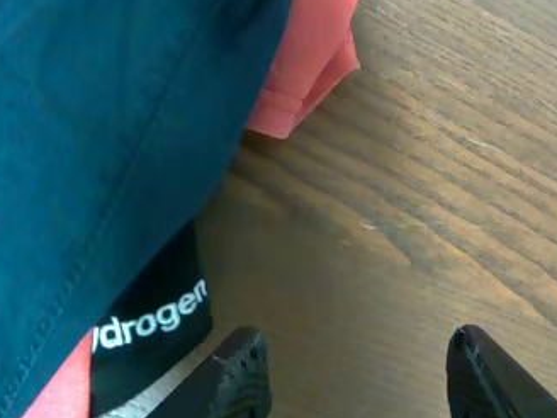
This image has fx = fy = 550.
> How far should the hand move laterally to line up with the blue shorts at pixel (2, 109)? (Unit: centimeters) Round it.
11 centimeters to the left.
